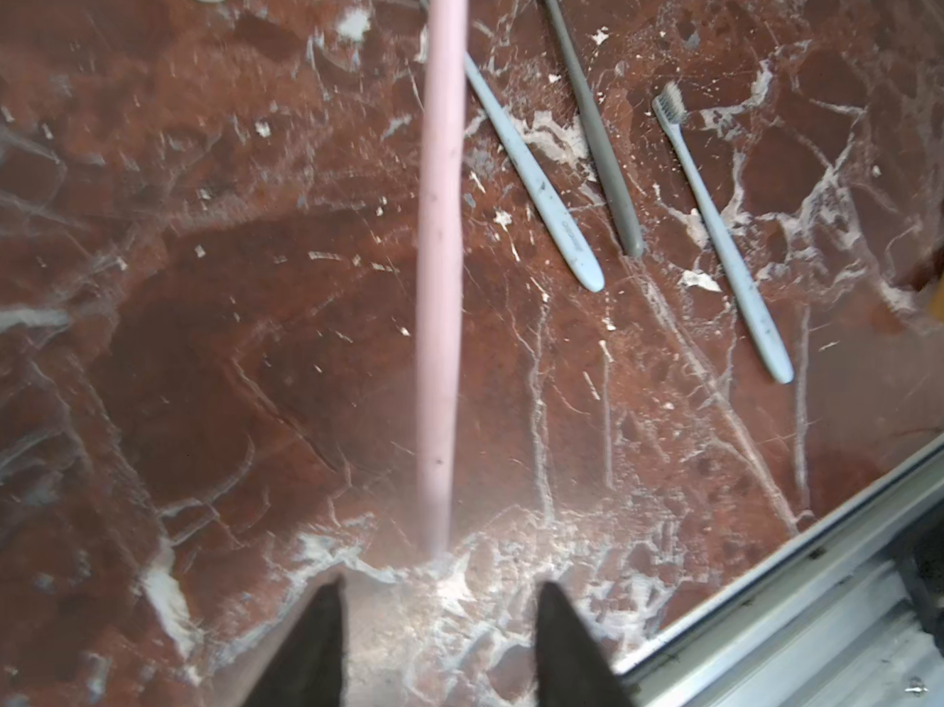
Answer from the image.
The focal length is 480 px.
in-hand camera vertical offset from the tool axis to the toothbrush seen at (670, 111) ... Up: 0.072 metres.
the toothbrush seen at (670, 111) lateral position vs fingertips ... Right: 0.144 metres.
